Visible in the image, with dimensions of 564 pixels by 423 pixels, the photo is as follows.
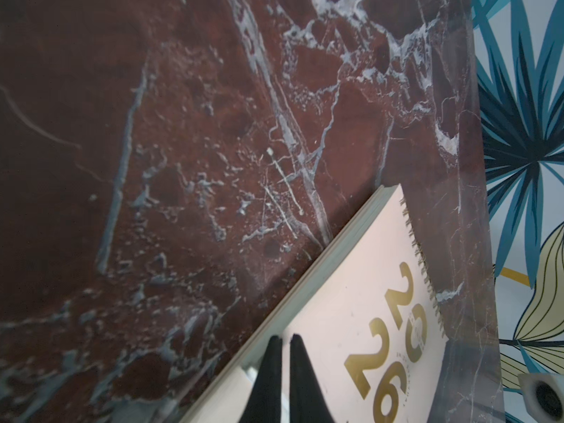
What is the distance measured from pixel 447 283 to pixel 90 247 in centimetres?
29.3

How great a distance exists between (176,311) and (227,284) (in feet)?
0.069

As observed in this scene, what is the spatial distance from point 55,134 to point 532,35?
1.691 ft

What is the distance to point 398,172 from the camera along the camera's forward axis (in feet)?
0.614

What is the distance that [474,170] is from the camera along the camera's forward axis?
301 mm

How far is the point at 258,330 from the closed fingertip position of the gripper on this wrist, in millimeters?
18

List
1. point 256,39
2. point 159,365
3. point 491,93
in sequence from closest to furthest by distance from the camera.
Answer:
1. point 159,365
2. point 256,39
3. point 491,93

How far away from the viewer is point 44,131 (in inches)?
2.70

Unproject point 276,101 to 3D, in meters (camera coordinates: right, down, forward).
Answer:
(-0.003, -0.051, 0.117)

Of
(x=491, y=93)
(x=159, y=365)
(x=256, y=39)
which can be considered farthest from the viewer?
(x=491, y=93)

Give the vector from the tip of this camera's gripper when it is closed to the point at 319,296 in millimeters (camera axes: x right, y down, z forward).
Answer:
(17, -11, 22)

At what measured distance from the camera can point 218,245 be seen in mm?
99

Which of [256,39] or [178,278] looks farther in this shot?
[256,39]

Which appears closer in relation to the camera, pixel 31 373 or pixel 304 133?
pixel 31 373

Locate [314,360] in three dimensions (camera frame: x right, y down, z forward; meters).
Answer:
(0.016, 0.068, 0.115)

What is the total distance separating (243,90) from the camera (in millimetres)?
106

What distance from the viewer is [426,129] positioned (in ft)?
0.713

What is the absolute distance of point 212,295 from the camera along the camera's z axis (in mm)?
97

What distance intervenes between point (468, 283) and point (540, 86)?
0.277 m

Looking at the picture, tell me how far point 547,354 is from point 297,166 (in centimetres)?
54.9

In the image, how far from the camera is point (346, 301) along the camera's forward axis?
0.426 feet

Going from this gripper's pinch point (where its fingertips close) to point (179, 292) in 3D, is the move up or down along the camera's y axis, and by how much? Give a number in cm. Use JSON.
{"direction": "up", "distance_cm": 2.2}

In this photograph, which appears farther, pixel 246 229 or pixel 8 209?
pixel 246 229

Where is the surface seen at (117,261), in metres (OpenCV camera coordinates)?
(-0.054, 0.015, 0.079)

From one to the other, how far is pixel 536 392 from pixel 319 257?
0.209 meters

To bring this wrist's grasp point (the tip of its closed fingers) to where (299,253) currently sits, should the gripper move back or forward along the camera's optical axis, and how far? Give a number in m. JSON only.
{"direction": "forward", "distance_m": 0.029}

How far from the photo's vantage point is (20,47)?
6.6cm
